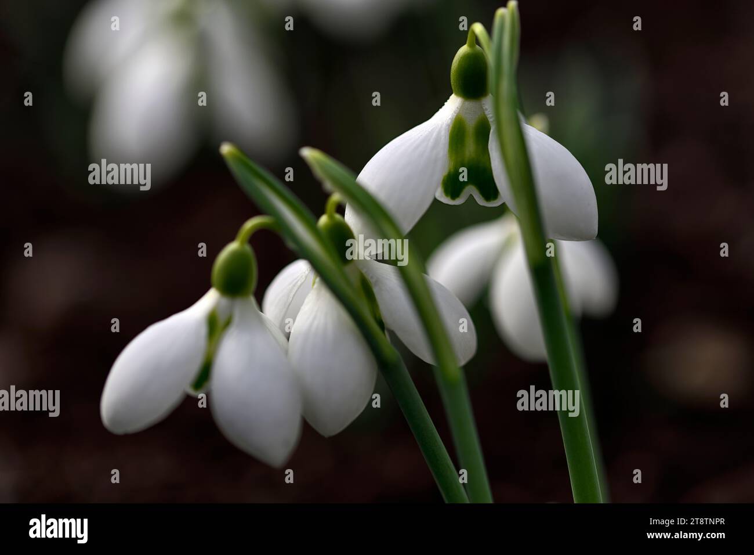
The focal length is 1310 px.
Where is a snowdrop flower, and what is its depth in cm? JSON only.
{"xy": [474, 163], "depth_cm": 17.9}
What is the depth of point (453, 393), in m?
0.17
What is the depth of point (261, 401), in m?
0.17
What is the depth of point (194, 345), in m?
0.17
